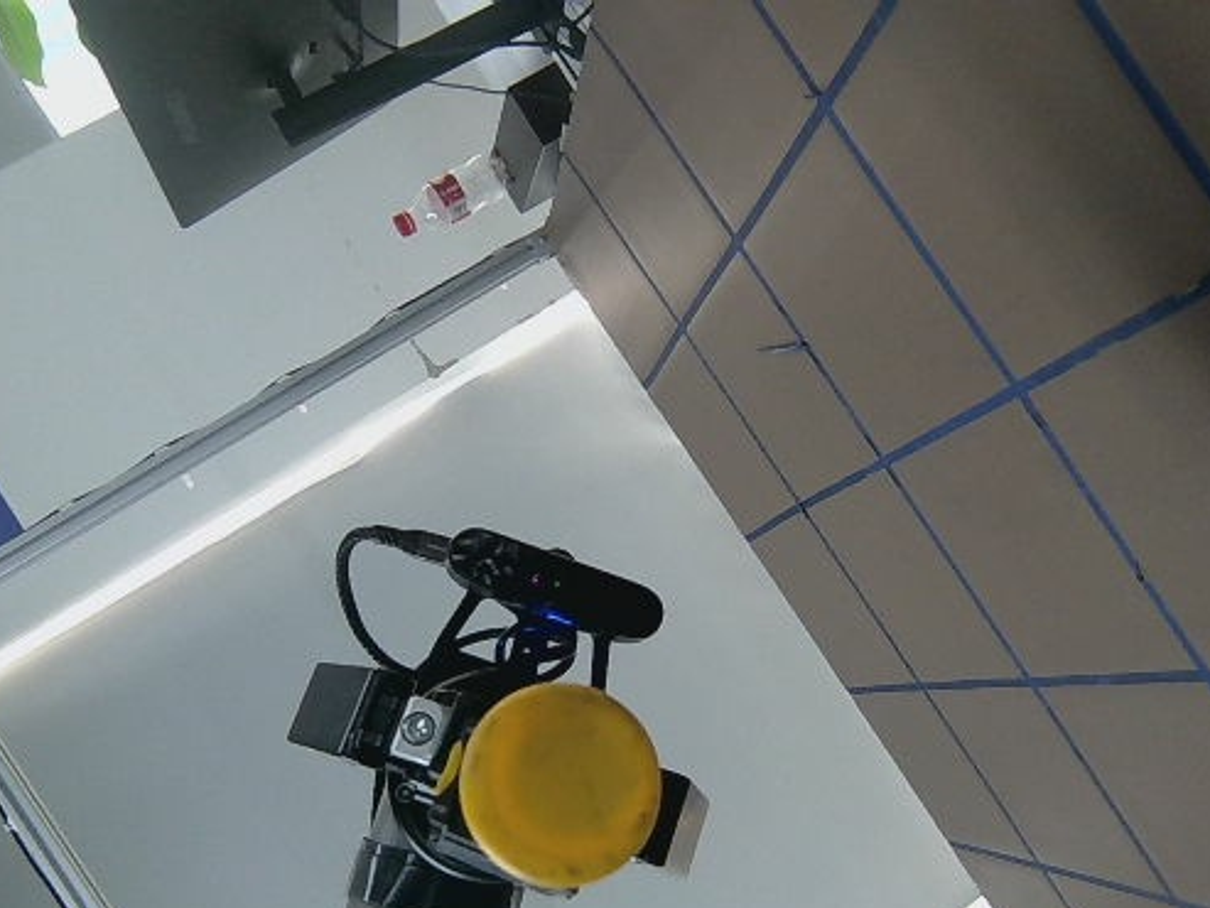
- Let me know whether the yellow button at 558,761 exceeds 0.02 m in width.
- Yes
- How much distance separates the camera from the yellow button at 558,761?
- Roughly 23.2 cm from the viewpoint.
